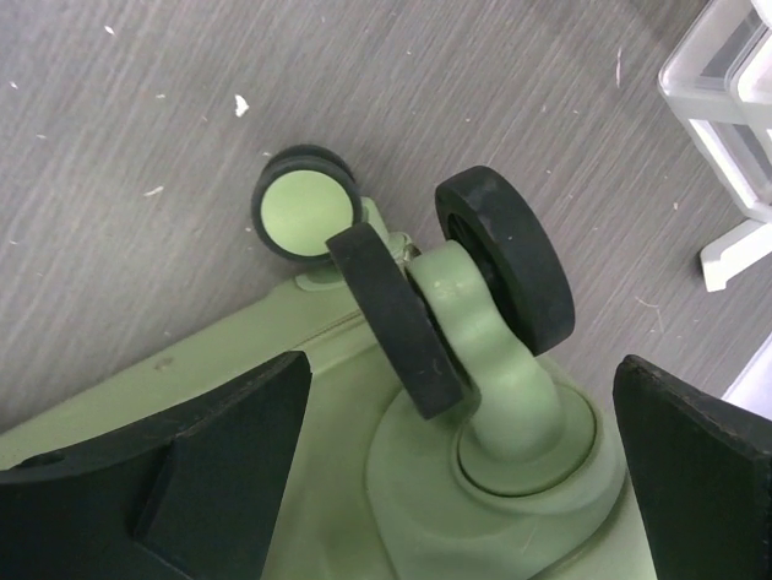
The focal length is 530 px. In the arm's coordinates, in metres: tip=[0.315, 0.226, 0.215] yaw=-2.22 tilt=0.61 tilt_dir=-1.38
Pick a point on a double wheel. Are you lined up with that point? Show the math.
Double wheel: at (491, 282)
Going straight down, the gripper lands at: (455, 365)
Offset right in the image ≈ 0.007 m
Offset up in the image ≈ 0.027 m
Image right, in the arm's axes = (cos(yaw), sin(yaw)) = (cos(-2.22), sin(-2.22)) = (-0.605, -0.797)
Image up, in the arm's axes = (-sin(yaw), cos(yaw)) = (0.797, -0.605)
Move = offset right × image right + offset up × image up = 0.007 × (-0.605, -0.797) + 0.027 × (0.797, -0.605) = (0.017, -0.022) m
Target = tip + move = (0.315, 0.226) + (0.017, -0.022) = (0.332, 0.204) m
Length of the move = √(0.017² + (-0.022)²) = 0.028 m
Lined up (within 0.02 m)? 0.028 ≥ 0.02, so no
